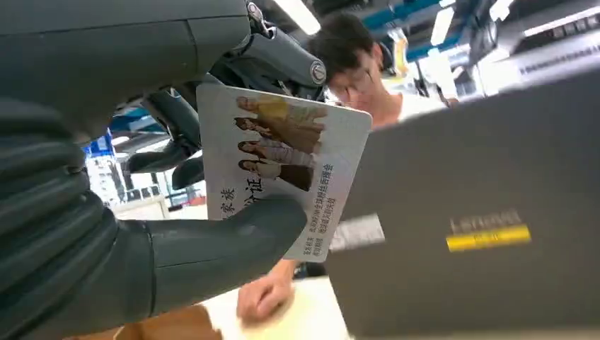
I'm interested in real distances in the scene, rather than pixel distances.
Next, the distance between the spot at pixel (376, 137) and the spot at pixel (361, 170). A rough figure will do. 4cm
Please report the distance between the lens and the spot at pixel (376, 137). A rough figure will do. 31cm
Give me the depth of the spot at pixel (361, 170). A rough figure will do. 32cm
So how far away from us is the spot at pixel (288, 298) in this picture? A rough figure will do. 54cm
